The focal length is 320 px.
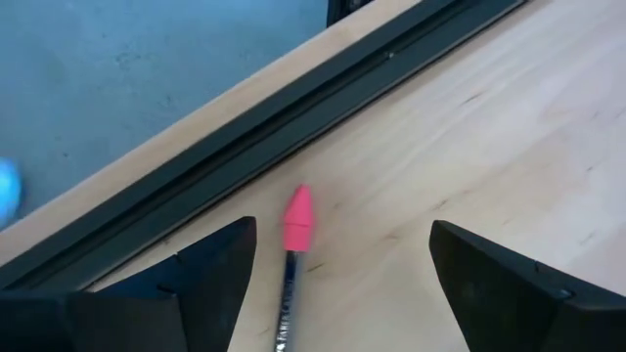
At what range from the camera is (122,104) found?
972 millimetres

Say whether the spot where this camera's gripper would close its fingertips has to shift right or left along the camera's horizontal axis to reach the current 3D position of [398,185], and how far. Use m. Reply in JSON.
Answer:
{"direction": "right", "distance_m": 0.023}

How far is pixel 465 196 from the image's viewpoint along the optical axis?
5.05 inches

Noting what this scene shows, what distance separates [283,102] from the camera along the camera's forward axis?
0.114m

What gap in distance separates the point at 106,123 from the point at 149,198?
1050mm

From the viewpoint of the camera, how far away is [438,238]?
0.328ft

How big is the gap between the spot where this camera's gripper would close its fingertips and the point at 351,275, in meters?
0.024

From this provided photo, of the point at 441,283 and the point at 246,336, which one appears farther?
the point at 246,336

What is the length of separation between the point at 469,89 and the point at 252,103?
0.295 ft

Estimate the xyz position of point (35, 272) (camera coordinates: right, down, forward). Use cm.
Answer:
(-9.7, 3.2, 10.9)

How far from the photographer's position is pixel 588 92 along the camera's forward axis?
0.134 metres

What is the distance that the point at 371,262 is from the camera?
0.125 meters

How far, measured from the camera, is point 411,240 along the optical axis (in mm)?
126

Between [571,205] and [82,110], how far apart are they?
1198 millimetres

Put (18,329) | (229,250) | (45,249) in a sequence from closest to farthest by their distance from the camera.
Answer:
(18,329), (229,250), (45,249)

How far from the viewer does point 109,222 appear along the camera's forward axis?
4.28 inches

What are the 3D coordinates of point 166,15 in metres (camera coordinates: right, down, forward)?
(-0.477, -0.526, 1.003)

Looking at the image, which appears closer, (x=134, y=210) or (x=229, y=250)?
(x=229, y=250)

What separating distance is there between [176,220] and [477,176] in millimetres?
118

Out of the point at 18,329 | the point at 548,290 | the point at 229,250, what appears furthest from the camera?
the point at 229,250

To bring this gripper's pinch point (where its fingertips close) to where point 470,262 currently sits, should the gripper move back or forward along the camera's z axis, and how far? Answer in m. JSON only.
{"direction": "back", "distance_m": 0.027}

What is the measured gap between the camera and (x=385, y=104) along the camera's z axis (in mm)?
130

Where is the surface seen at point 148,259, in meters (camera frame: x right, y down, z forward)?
(-0.065, 0.031, 0.122)

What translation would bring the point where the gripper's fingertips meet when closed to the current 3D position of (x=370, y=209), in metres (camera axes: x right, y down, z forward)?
(0.012, -0.007, 0.017)

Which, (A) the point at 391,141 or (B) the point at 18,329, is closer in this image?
(B) the point at 18,329

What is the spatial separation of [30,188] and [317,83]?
47.18 inches

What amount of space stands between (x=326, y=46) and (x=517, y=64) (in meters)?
0.082
